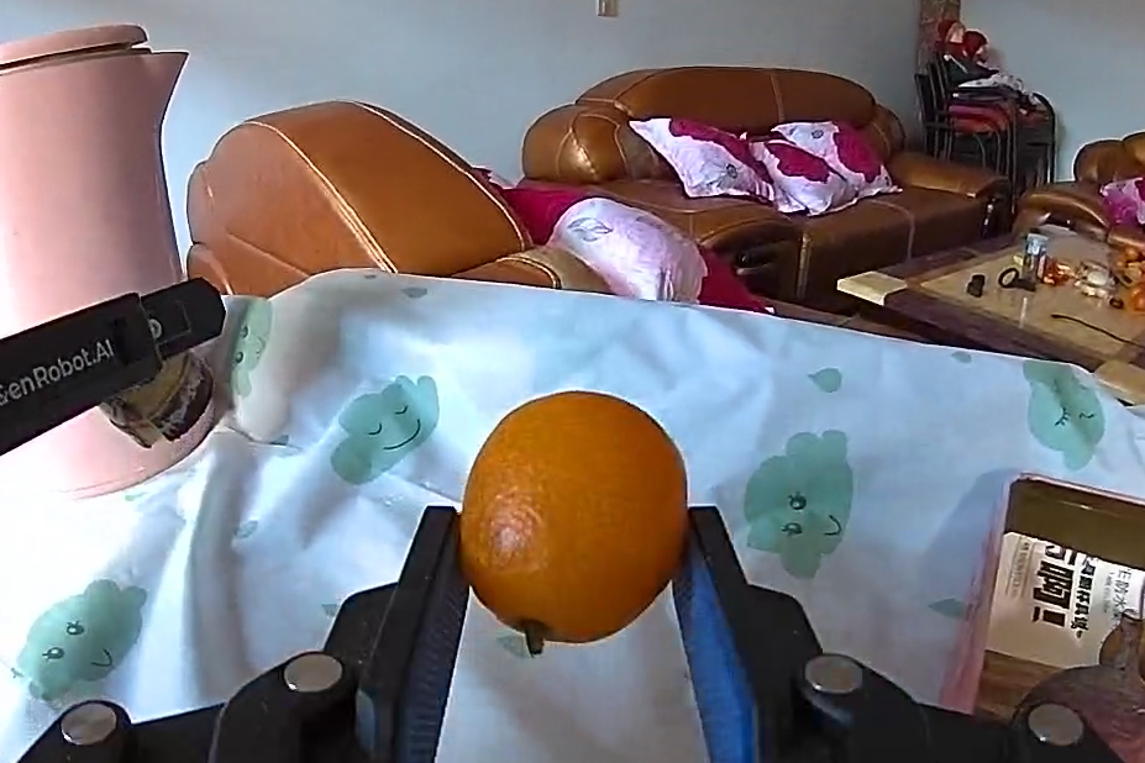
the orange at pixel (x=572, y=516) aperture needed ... 33 millimeters
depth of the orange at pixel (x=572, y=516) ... 106 millimeters
